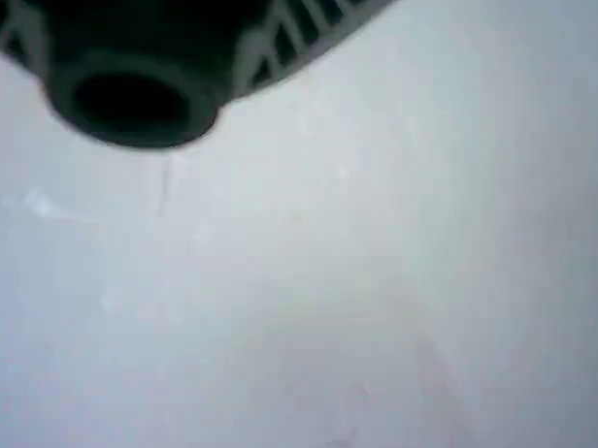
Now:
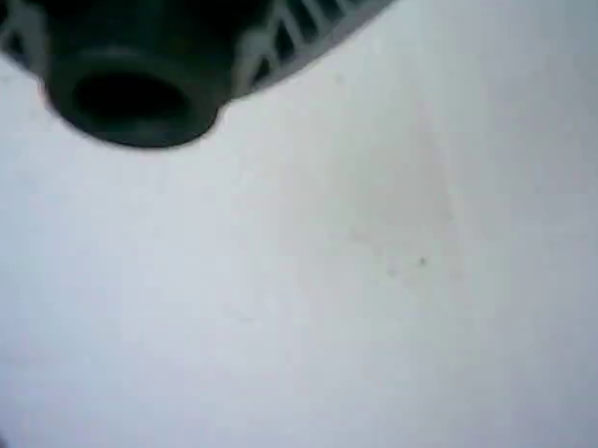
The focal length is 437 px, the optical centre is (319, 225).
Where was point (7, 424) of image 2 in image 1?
out of view
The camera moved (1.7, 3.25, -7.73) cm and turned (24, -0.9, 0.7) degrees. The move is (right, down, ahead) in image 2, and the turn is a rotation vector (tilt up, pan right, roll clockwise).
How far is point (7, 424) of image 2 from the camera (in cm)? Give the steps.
Same point in image 1: out of view, so can't triangulate
Depth: about 27.8 cm
